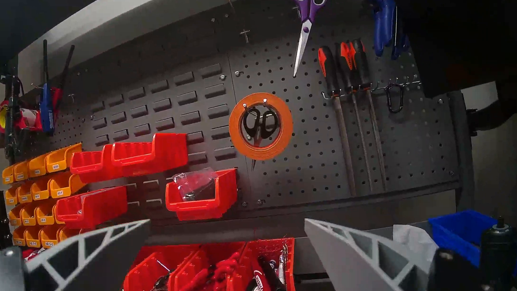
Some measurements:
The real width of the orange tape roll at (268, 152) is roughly 11 centimetres.
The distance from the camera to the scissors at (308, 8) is 40 centimetres.
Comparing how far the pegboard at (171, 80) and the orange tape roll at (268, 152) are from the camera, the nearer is the orange tape roll.
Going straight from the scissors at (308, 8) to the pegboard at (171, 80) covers 35 centimetres.
